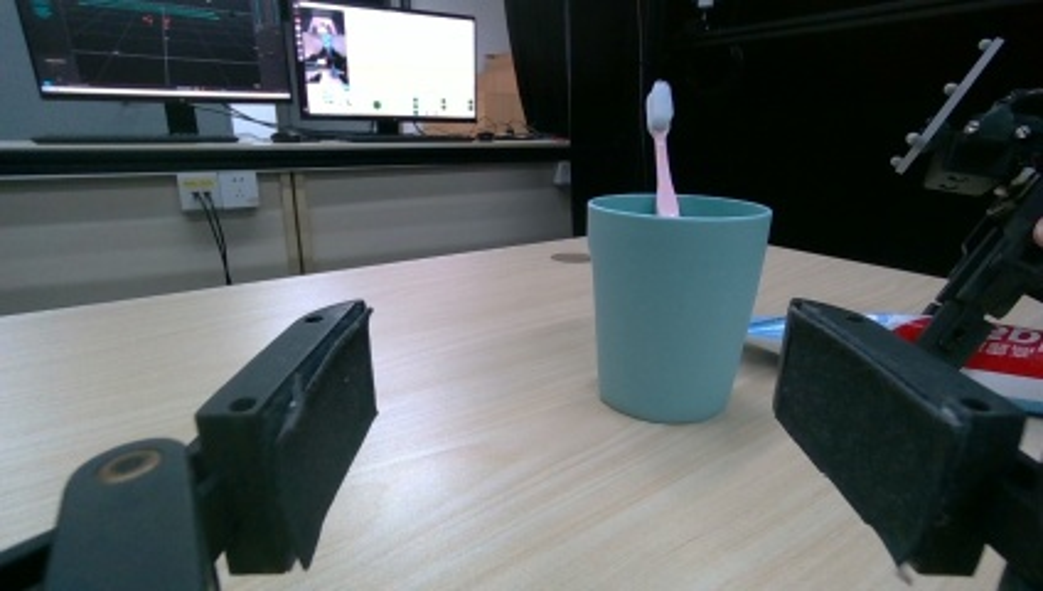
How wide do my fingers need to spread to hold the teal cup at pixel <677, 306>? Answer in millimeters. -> 71 millimeters
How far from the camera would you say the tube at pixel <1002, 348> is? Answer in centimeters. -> 26.8 centimeters
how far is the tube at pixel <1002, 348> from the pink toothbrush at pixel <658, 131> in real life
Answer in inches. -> 8.2 inches
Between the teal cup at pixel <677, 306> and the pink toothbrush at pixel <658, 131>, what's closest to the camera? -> The teal cup
